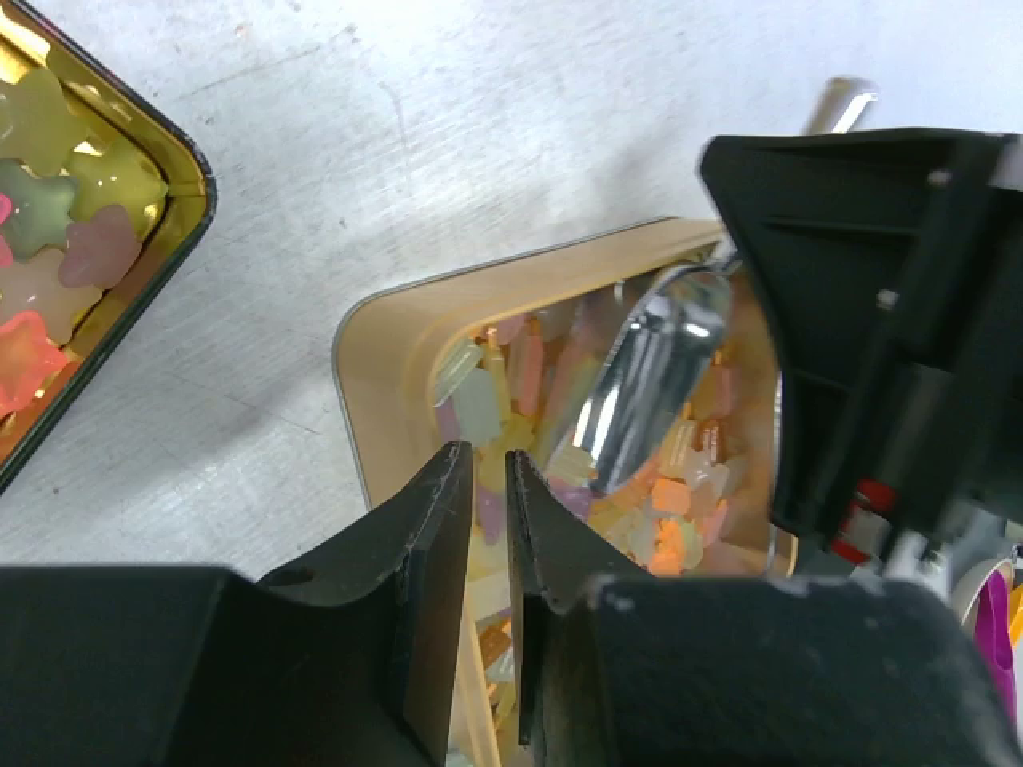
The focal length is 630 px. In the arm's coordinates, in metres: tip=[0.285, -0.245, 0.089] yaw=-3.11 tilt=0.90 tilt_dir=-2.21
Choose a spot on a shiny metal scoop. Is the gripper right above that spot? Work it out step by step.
Shiny metal scoop: at (668, 339)
Going straight down, the gripper lands at: (363, 404)
Gap right in the image: about 0.087 m
Gap up in the image: about 0.020 m
Image right, in the arm's axes = (cos(yaw), sin(yaw)) = (cos(-3.11), sin(-3.11)) = (-1.000, -0.032)
Image up, in the arm's axes = (-sin(yaw), cos(yaw)) = (0.032, -1.000)
Move = gap right * image right + gap up * image up = 0.087 * (-1.000, -0.032) + 0.020 * (0.032, -1.000) = (-0.086, -0.023) m
Goal = tip + move = (0.285, -0.245) + (-0.086, -0.023) = (0.199, -0.268) m
Distance to move = sqrt((-0.086)^2 + (-0.023)^2) = 0.089 m
Lined up (within 0.02 m)? 0.089 >= 0.02, so no
